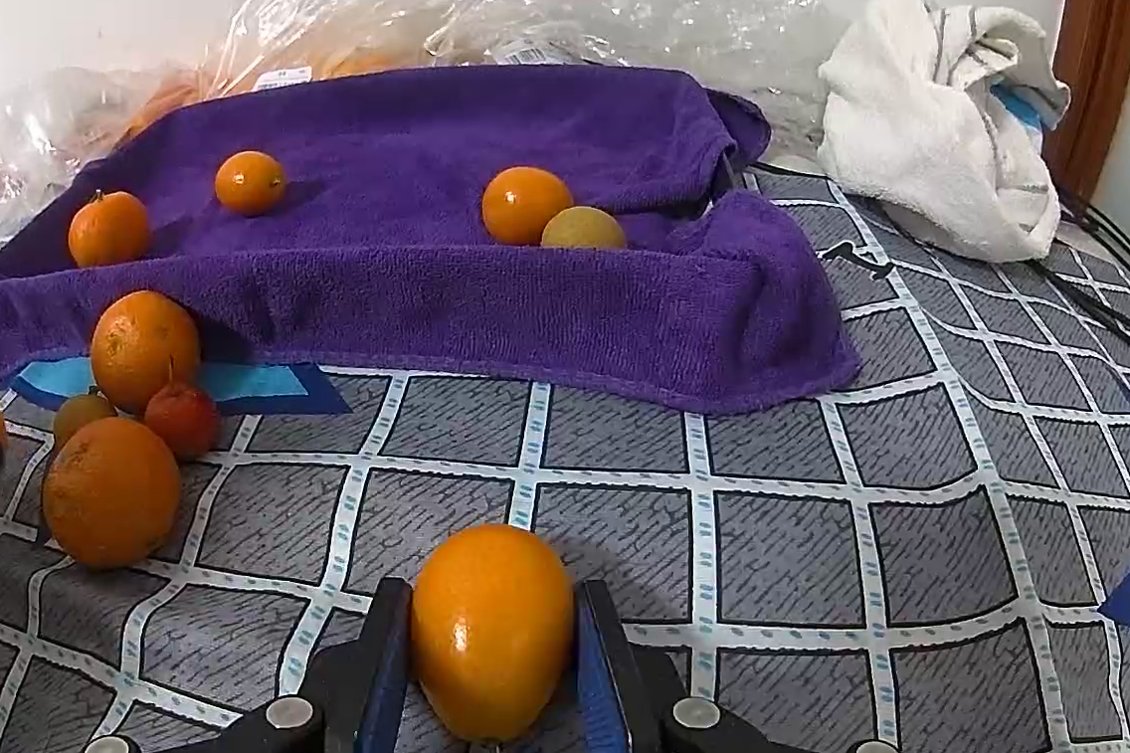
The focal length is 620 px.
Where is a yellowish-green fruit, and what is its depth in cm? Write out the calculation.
Location: (583, 230)
Endpoints: (545, 226), (622, 228)
Span in the image = √((622 - 545)² + (228 - 226)²) = 77 px
Real span ≈ 2.4 cm
Depth = focal length × real span / span in the image = 620 × 2.4 / 77 = 19.3 cm
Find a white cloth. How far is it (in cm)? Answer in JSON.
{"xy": [929, 103], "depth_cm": 18.4}
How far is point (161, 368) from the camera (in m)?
0.168
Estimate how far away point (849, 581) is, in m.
0.123
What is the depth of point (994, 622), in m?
0.103
